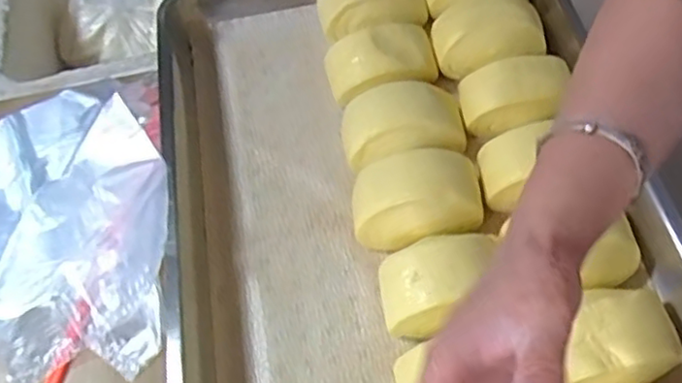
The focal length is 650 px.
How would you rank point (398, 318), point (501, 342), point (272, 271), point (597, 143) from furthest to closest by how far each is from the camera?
point (272, 271)
point (398, 318)
point (597, 143)
point (501, 342)

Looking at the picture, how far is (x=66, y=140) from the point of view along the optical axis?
0.710 meters

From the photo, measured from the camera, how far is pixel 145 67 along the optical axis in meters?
0.771

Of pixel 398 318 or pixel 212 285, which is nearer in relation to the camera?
pixel 398 318

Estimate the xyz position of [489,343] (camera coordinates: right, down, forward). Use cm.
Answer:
(6.6, 6.8, 28.3)

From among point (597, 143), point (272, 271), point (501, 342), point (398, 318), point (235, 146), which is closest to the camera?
point (501, 342)

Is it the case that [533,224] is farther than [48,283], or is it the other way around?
[48,283]

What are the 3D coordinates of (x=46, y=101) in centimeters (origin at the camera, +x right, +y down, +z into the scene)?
(-31.0, -9.6, 74.5)

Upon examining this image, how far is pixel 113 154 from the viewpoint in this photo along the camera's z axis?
590mm

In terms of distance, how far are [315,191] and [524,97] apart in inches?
8.00

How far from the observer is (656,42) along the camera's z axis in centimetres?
35.4

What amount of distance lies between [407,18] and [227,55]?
0.628ft

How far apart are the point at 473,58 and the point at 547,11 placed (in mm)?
107

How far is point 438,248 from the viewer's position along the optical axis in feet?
1.616

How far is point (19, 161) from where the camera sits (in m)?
0.704

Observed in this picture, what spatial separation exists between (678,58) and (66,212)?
51.3 cm

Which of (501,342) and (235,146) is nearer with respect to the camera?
(501,342)

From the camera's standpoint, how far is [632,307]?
442 mm

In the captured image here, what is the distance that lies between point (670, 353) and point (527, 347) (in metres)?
0.237

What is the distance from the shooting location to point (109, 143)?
0.591m

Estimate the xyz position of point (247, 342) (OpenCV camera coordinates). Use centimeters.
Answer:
(-7.1, 12.0, 52.9)

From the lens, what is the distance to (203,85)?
26.73 inches

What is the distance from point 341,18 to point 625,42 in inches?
13.57
